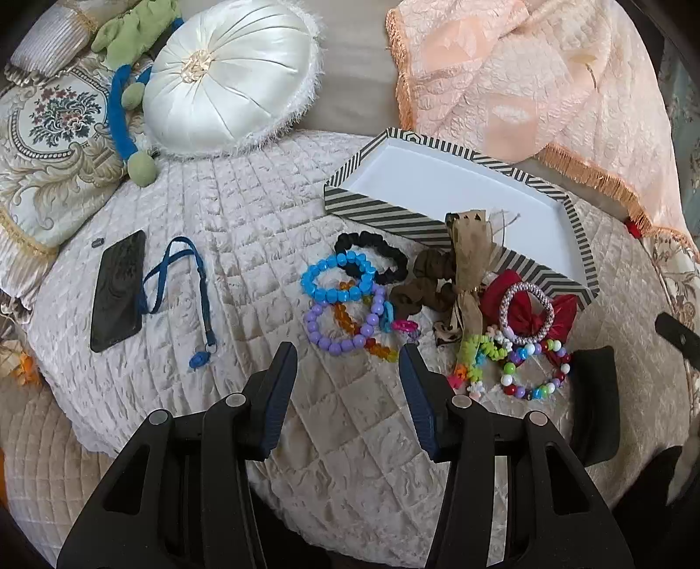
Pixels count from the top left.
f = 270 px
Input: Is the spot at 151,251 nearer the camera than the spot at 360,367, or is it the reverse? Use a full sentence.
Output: Of the spot at 360,367 and the spot at 151,251, the one nearer the lens is the spot at 360,367.
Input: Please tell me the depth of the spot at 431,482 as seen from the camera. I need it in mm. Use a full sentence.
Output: The camera is separated from the spot at 431,482 by 142mm.
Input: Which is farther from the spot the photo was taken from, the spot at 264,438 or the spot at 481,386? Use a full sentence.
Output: Between the spot at 264,438 and the spot at 481,386, the more distant from the lens is the spot at 481,386.
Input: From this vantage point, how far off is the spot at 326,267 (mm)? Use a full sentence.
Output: The distance between the camera and the spot at 326,267 comes out to 246mm.
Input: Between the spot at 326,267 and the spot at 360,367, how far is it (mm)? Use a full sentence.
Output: The spot at 360,367 and the spot at 326,267 are 99mm apart.
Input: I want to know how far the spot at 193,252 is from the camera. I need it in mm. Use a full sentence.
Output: Relative to the camera, the spot at 193,252 sits at a depth of 241mm.
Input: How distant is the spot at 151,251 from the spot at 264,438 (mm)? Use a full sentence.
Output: Taking depth into account, the spot at 264,438 and the spot at 151,251 are 304mm apart.
